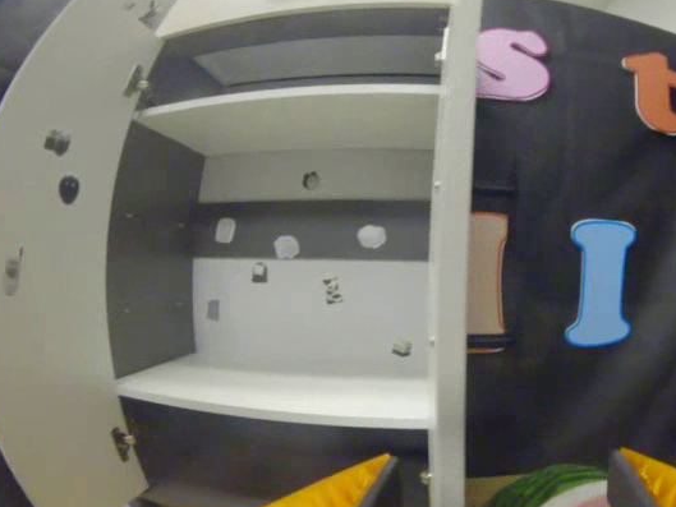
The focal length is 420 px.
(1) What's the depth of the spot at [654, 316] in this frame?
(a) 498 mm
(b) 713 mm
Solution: b
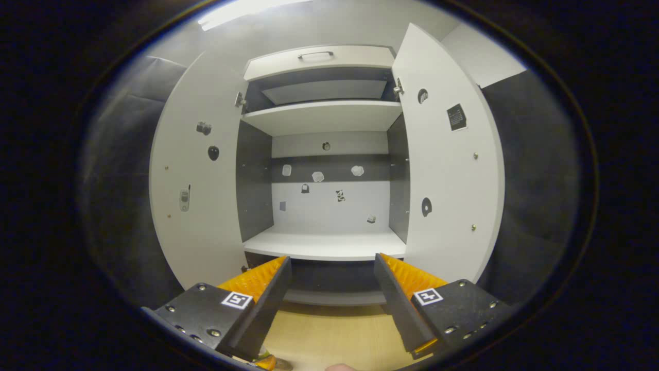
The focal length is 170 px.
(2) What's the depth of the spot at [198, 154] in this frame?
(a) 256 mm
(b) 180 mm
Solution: a
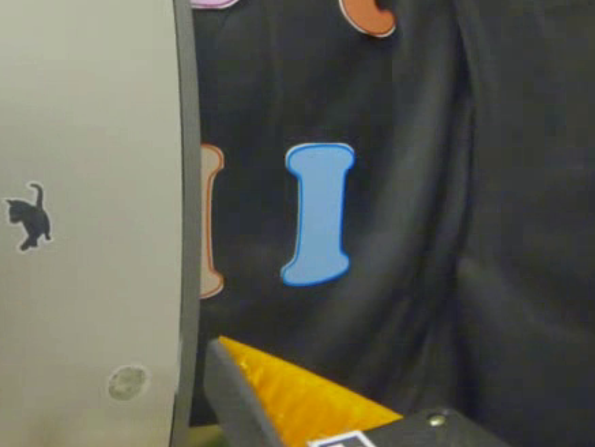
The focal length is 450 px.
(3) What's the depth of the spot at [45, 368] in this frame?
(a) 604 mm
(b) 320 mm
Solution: b
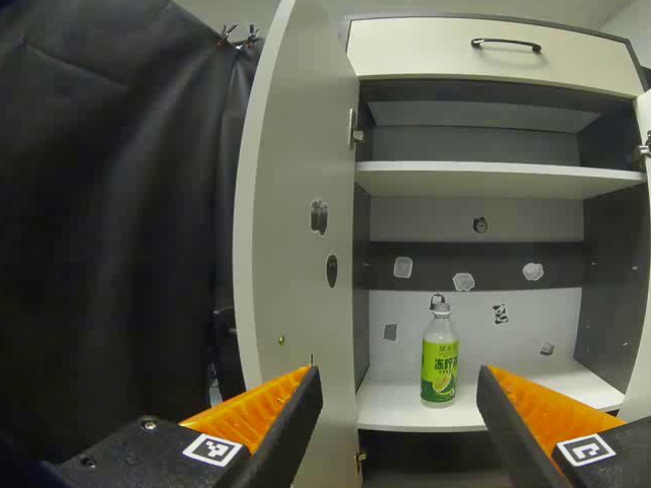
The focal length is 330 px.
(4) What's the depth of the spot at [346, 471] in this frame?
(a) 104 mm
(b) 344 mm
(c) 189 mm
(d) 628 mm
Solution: b
